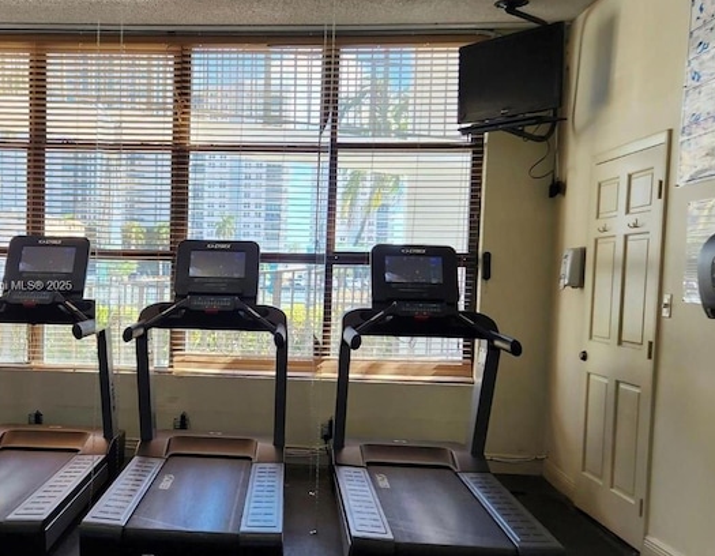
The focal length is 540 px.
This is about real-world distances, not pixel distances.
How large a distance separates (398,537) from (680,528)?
4.38 feet

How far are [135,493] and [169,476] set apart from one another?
292mm

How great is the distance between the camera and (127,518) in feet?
8.12

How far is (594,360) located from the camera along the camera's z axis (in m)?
3.34

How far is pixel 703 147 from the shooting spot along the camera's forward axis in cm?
252

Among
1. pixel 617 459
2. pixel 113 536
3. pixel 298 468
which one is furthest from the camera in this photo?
pixel 298 468

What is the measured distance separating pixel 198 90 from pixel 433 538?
3.45 m

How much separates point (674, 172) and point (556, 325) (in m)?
1.45

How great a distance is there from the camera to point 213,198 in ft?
13.3

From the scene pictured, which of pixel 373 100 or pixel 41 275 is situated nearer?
pixel 41 275

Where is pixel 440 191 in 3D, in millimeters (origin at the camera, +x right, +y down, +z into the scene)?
(623, -650, 4080)

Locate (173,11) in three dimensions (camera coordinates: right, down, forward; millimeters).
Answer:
(-1296, -1873, 3766)

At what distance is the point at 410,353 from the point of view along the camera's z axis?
13.4ft

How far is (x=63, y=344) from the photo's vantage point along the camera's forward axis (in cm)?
404

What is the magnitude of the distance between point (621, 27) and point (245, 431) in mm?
3608

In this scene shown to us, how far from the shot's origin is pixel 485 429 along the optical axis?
11.3 ft

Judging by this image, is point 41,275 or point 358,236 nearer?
point 41,275

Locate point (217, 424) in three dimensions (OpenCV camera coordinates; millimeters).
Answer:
(-1057, 1104, 3988)

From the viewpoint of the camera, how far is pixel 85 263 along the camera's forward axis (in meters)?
3.47

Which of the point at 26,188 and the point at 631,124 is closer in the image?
the point at 631,124

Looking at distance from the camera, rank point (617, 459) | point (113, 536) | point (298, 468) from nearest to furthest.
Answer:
point (113, 536)
point (617, 459)
point (298, 468)

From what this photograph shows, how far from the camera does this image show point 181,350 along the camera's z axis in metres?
4.05

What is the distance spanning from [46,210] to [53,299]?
109cm
